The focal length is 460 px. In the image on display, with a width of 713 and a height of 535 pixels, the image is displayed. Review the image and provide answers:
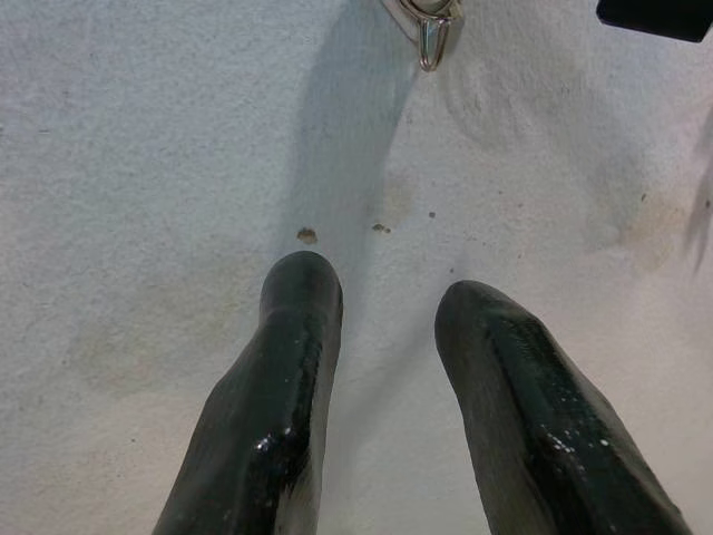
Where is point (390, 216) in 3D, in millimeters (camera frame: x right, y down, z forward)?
(14, -23, 214)

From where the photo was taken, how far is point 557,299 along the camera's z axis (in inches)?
10.96

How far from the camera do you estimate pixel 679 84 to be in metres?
0.262

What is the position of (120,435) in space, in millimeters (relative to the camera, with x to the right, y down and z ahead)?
(-101, 72, 193)

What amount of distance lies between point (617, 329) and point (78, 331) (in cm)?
31.8

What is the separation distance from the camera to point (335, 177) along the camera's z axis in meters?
0.196

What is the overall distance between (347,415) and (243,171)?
0.454 feet

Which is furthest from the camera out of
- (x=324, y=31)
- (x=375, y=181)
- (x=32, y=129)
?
(x=375, y=181)

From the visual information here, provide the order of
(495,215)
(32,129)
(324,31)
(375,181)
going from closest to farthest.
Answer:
(32,129) < (324,31) < (375,181) < (495,215)

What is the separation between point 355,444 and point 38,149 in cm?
20.0

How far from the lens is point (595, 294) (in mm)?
292

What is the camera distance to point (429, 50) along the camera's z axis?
19.3cm

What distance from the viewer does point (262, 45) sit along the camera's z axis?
6.59 inches

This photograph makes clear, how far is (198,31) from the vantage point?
0.158 meters

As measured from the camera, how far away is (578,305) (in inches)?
11.38

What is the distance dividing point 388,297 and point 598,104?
152mm

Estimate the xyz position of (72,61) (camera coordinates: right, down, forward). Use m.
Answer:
(-0.092, -0.065, 0.147)

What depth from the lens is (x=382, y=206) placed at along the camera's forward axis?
21.0 cm

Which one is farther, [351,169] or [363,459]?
[363,459]

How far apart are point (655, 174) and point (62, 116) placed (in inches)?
12.12

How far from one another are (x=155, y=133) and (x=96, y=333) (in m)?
0.080

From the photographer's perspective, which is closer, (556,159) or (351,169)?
(351,169)
